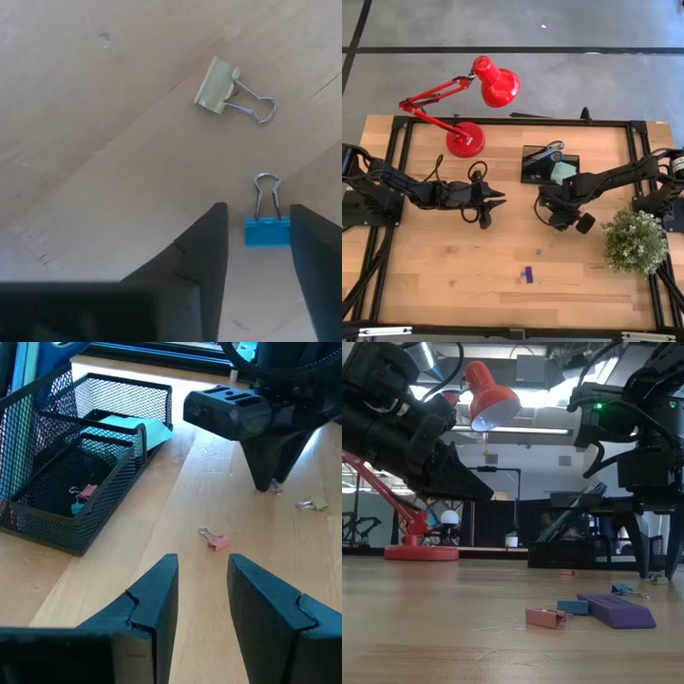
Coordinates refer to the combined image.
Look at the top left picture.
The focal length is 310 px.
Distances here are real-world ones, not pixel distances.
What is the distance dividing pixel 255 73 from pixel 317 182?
37 millimetres

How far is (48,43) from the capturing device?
0.087m

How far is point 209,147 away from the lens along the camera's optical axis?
0.292 feet

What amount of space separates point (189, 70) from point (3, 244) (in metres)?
0.079

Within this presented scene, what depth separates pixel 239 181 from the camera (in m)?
0.091

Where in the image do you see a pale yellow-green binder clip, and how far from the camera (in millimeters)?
[229, 87], 82 millimeters

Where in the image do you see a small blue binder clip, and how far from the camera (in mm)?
(266, 228), 92 mm

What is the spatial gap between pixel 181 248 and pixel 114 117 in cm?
4.2

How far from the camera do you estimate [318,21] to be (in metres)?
0.075

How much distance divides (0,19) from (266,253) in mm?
99

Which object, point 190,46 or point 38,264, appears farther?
point 38,264

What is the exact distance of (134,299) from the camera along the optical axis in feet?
0.133

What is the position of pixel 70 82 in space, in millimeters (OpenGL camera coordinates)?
(-27, 24, -90)

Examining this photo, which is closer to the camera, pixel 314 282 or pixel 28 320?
pixel 28 320

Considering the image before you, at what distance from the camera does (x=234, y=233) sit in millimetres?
96

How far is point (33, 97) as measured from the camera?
0.302 ft

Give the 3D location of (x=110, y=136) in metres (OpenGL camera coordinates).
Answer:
(-0.017, 0.010, -0.092)

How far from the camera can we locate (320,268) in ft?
0.241

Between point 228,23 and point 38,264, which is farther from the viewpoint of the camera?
point 38,264
